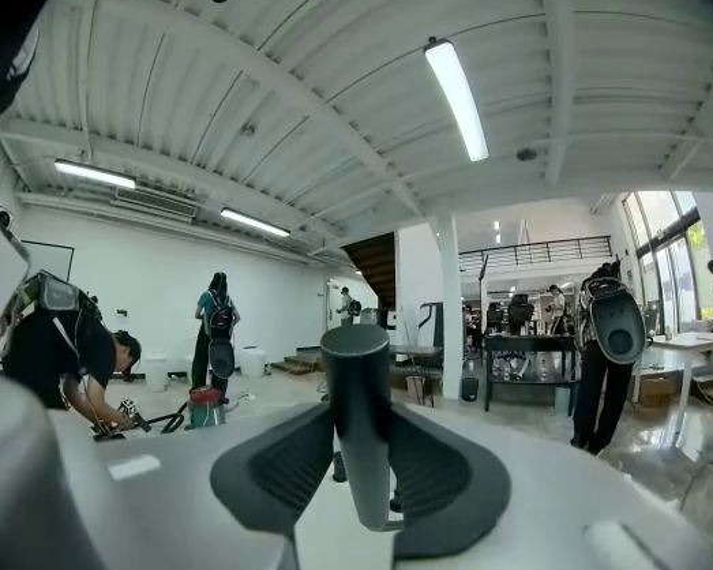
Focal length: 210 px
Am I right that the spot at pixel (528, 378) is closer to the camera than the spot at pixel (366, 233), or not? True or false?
true
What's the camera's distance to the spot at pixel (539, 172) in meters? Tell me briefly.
1.98 metres, roughly.
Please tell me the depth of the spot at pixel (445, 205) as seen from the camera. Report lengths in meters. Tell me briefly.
It's 2.90 metres away.
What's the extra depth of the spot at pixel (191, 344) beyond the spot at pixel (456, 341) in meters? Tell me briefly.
By about 0.72 metres.
